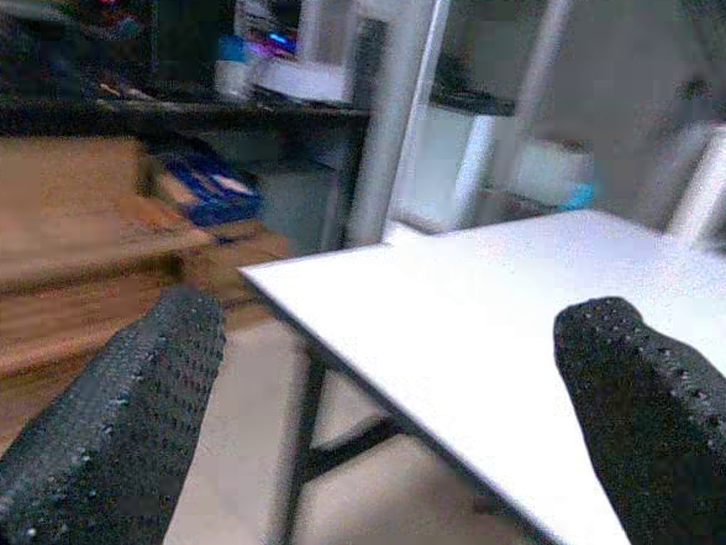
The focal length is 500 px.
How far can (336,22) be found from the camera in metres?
1.34

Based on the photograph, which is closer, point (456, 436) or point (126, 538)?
point (126, 538)

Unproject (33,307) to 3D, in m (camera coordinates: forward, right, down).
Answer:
(1.016, -0.676, 0.071)

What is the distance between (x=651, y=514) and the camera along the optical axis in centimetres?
7.3

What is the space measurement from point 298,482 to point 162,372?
1.760 feet

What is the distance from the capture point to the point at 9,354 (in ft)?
2.89

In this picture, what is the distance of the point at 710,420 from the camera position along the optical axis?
2.49 inches

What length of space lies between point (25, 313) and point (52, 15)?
641mm

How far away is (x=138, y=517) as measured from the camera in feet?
0.22

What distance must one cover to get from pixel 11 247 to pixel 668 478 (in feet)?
3.44

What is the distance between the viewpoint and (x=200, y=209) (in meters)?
1.22

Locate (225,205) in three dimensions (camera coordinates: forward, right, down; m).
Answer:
(1.266, -0.350, -0.170)

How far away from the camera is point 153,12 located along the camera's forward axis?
1030 mm

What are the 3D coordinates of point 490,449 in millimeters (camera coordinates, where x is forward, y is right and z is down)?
(320, 82, 113)

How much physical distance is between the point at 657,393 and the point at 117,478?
0.07 metres

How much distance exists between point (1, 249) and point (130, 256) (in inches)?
8.15

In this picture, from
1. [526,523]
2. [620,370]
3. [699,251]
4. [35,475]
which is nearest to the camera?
[35,475]

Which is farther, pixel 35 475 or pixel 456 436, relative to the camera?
pixel 456 436

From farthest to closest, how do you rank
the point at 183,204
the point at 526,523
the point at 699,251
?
the point at 183,204, the point at 699,251, the point at 526,523

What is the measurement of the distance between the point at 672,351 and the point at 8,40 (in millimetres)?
1305

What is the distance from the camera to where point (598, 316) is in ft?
0.30

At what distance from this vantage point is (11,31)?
1032 millimetres

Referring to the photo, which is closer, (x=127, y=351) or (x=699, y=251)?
(x=127, y=351)
